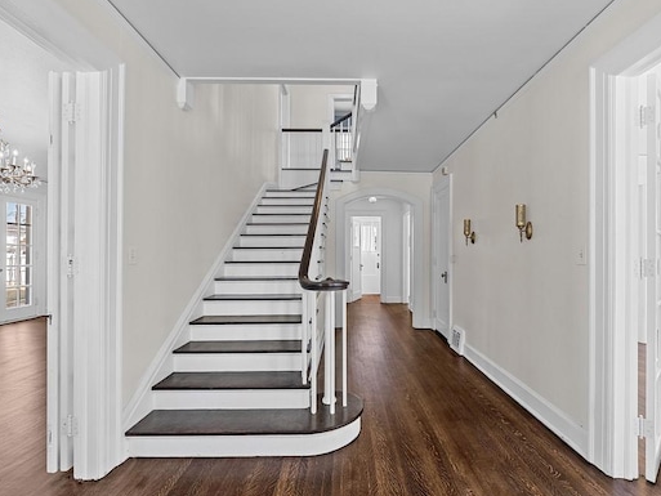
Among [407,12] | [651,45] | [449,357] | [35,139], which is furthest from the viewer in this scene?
[35,139]

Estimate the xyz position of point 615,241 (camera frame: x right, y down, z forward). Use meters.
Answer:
(1.50, -0.03, 2.16)

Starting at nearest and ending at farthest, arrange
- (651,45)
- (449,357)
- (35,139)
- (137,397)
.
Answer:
(651,45) < (137,397) < (449,357) < (35,139)

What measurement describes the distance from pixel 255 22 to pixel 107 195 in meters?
1.25

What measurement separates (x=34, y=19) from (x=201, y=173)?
6.40ft

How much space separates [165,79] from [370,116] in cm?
171

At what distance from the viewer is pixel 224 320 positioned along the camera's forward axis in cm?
359

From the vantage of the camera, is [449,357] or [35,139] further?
[35,139]

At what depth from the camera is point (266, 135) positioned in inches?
254

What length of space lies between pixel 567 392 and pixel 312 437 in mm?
1615

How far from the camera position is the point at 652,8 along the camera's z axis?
1.85 metres

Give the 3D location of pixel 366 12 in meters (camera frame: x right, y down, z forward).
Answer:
(0.19, -1.24, 2.23)

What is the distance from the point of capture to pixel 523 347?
129 inches

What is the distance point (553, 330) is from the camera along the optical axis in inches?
110

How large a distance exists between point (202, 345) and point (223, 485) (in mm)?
1271

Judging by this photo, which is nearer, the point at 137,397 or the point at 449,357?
the point at 137,397

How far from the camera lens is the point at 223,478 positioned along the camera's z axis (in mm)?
2262

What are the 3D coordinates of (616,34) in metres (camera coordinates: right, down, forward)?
(1.46, -1.09, 2.10)

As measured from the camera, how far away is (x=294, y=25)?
2.39m

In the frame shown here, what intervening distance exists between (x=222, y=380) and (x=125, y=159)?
1553 mm

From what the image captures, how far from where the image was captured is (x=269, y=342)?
339 cm

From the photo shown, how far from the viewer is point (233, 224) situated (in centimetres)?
485

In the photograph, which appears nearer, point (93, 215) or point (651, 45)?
point (651, 45)
